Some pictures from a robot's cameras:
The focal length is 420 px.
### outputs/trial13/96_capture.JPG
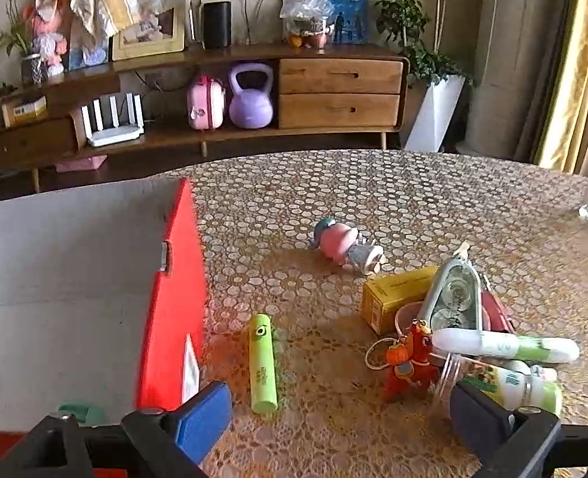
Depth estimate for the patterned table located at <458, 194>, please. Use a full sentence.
The distance from the camera to the patterned table located at <458, 194> comes out to 51.8cm.

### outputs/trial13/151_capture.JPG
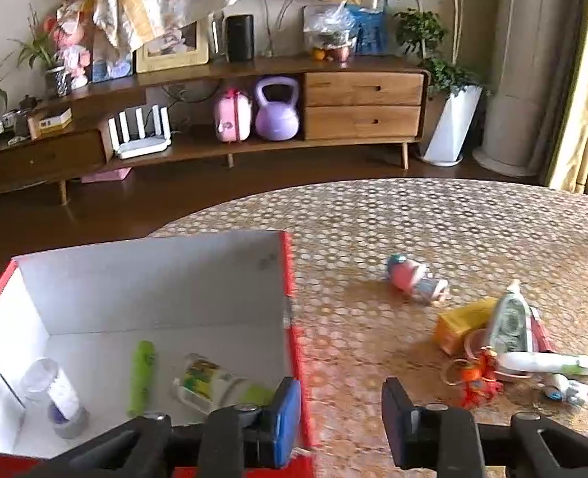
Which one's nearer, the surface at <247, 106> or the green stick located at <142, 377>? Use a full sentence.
Comparing the surface at <247, 106> with the green stick located at <142, 377>, the nearer to the camera is the green stick located at <142, 377>.

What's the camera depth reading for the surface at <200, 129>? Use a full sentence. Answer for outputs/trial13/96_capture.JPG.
The surface at <200, 129> has a depth from the camera of 164.8cm.

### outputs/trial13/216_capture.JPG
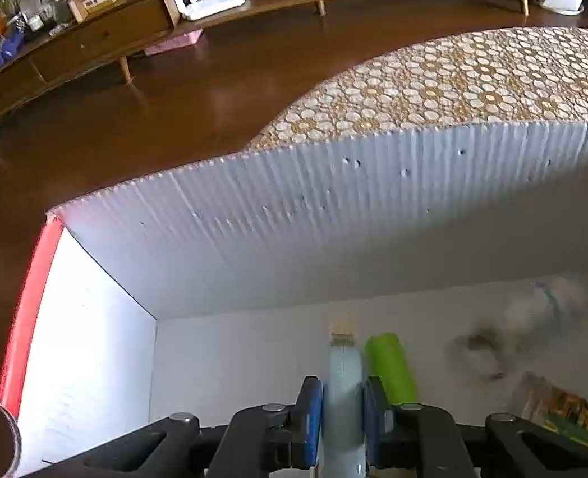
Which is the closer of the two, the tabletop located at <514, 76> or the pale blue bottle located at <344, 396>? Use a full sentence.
Of the two, the tabletop located at <514, 76> and the pale blue bottle located at <344, 396>, the one nearest the camera is the pale blue bottle.

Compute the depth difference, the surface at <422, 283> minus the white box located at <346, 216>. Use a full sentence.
The range offset of the surface at <422, 283> beyond the white box located at <346, 216> is 3.5cm.

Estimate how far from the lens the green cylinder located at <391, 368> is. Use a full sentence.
From the lens, the green cylinder located at <391, 368> is about 18.3cm away.

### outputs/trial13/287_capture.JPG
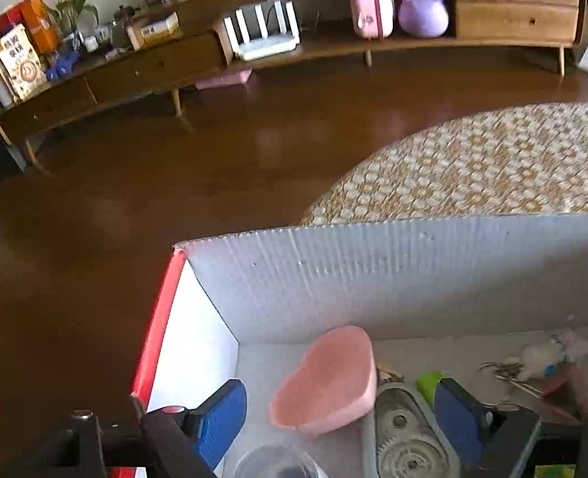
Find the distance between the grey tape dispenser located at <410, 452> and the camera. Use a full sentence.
The distance from the camera to the grey tape dispenser located at <410, 452> is 19.7cm.

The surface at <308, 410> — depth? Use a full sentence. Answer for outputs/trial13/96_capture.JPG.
Measured from the camera, the surface at <308, 410> is 25.9cm away.

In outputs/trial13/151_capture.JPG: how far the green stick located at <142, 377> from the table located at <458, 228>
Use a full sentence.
The 3D distance between the green stick located at <142, 377> and the table located at <458, 228> comes to 44.7cm.

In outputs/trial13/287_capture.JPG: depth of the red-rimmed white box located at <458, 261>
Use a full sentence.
The scene depth at the red-rimmed white box located at <458, 261> is 20.9cm.

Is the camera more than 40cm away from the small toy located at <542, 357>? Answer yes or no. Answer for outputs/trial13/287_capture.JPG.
No.

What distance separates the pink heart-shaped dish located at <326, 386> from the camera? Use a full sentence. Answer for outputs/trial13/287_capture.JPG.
The pink heart-shaped dish located at <326, 386> is at a depth of 22.6cm.

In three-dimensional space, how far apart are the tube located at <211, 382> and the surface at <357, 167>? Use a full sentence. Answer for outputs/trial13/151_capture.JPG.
Taking depth into account, the tube located at <211, 382> and the surface at <357, 167> are 166.9cm apart.

